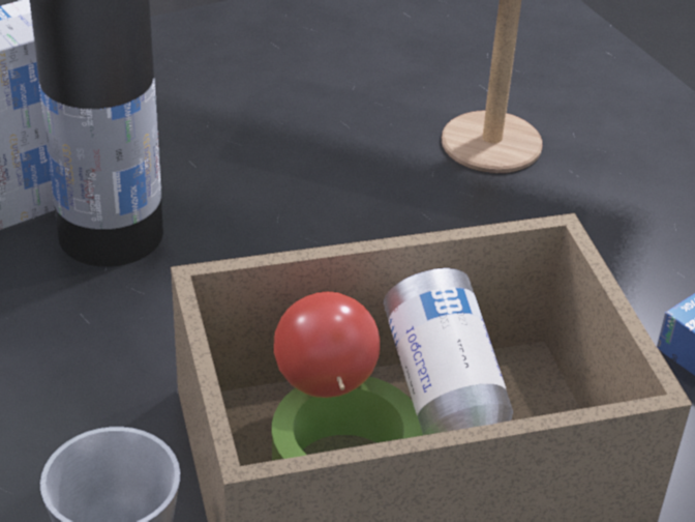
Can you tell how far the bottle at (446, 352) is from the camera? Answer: It's roughly 35.7 inches from the lens.
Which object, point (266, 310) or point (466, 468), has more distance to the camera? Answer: Point (266, 310) is farther.
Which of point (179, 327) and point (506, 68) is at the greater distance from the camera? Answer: Point (506, 68) is further.
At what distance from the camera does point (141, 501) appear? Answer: I'd say 35.3 inches.
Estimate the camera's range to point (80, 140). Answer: It's 41.1 inches away.
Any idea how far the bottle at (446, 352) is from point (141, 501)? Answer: That's roughly 8.8 inches.
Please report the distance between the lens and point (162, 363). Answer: I'd say 41.0 inches.
